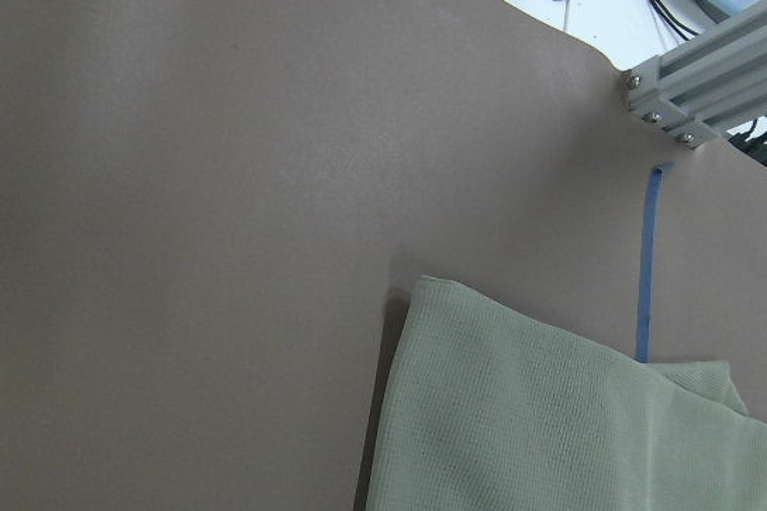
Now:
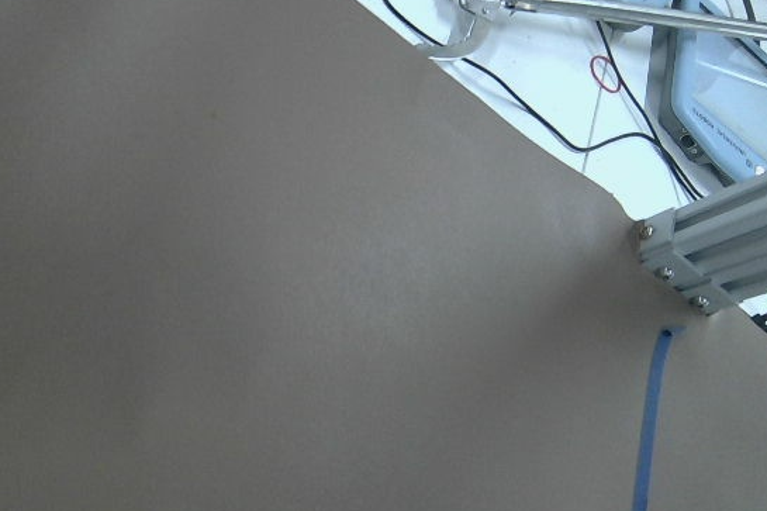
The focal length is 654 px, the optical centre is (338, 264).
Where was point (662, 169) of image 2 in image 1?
[640, 2]
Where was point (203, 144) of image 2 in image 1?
[233, 74]
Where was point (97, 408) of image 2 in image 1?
[202, 321]
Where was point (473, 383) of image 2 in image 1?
[496, 246]
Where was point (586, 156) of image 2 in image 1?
[567, 3]
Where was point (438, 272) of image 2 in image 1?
[453, 154]
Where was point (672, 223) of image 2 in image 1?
[657, 70]
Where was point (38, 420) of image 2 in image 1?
[160, 338]
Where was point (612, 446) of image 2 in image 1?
[617, 279]
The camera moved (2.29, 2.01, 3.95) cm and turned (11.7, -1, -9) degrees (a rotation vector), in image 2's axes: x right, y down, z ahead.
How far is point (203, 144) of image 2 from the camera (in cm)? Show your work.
Match in image 1: (233, 74)
Lens distortion: small
With the camera's turn undone = (233, 74) rotated by (-11.7, 1, 9) degrees = (268, 200)
Parallax in x = 268 - 203 = 65 px
Pixels from centre = 268 - 338 = -70 px
Depth = (focal length · move right - pixels from centre · move ahead) / parallax = (654 · 2.29 - (-70) · 3.95) / 65 = (1497.66 - (-276.5)) / 65 = 1774.16 / 65 = 27.3 cm
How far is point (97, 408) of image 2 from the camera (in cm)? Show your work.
Match in image 1: (202, 321)
Lens distortion: small
With the camera's turn undone = (202, 321) rotated by (-11.7, 1, 9) degrees = (191, 437)
Parallax in x = 191 - 97 = 94 px
Pixels from centre = 191 - 338 = -147 px
Depth = (focal length · move right - pixels from centre · move ahead) / parallax = (654 · 2.29 - (-147) · 3.95) / 94 = (1497.66 - (-580.65)) / 94 = 2078.31 / 94 = 22.1 cm
